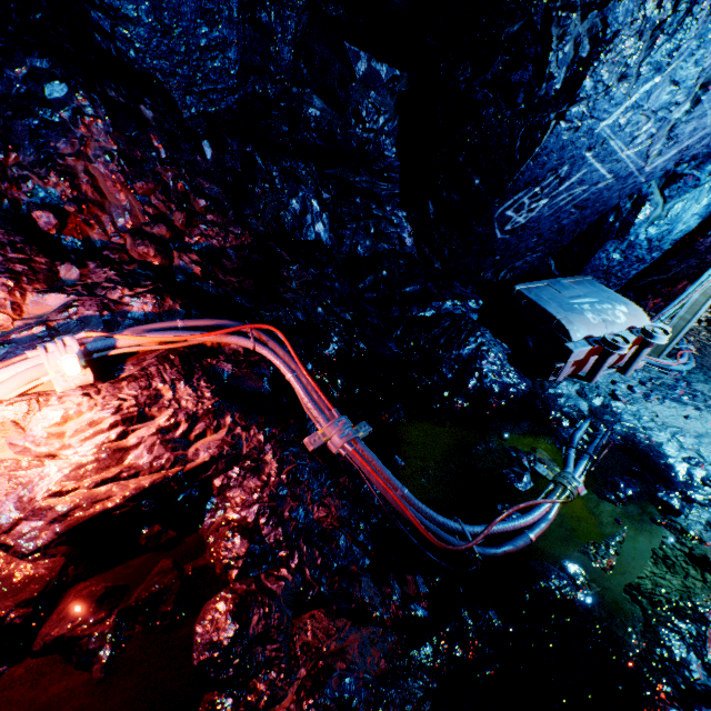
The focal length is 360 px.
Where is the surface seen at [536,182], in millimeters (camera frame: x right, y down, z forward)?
(1909, -1827, 3760)

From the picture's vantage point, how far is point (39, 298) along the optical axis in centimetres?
255

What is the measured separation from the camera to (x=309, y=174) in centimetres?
369

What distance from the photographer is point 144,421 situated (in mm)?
2287

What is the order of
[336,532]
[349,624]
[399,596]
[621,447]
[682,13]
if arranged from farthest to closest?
[621,447]
[682,13]
[336,532]
[399,596]
[349,624]

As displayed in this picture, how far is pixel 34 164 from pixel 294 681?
3.87m

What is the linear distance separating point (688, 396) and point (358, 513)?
4416mm

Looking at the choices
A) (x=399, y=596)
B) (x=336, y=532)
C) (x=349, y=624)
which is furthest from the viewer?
(x=336, y=532)

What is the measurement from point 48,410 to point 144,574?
1.11 metres

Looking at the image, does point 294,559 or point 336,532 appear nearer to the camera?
point 294,559

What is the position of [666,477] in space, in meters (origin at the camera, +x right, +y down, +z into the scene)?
(2.71, 1.06, 3.11)

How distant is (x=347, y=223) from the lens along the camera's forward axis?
4336mm

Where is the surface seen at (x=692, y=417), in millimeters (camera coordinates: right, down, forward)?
(3692, 675, 3893)

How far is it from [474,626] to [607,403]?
3022mm

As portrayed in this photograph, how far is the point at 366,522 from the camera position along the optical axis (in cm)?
232

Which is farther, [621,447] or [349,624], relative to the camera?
[621,447]

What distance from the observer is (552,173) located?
3.69 m

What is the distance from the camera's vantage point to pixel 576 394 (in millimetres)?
3990

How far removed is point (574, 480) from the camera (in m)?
2.92

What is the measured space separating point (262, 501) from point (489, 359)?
284cm

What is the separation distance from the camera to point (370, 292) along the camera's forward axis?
4.41m

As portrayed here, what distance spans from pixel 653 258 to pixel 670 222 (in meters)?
0.49
